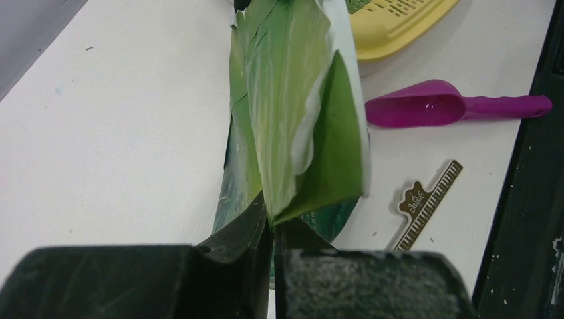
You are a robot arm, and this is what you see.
| the handle near <525, 106> left/right of gripper | Right |
| end effector to the handle near <525, 106> axial | 18.9 cm |
